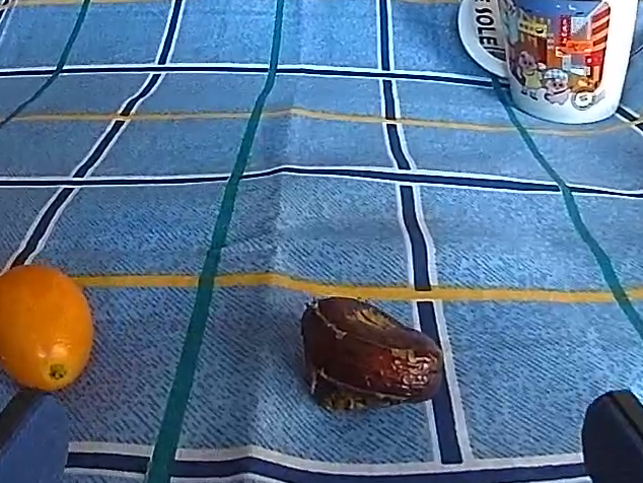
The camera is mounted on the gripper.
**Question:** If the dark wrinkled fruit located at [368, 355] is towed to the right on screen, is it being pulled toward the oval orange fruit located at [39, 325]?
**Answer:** no

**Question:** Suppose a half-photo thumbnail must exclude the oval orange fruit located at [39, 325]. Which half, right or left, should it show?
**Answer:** right

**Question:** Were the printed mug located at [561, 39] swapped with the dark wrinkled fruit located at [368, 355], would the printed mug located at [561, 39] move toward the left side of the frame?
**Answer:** yes

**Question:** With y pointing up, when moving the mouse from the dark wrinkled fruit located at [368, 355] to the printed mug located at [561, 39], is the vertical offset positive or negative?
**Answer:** positive

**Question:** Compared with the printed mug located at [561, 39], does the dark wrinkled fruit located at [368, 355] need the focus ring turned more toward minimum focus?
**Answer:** yes

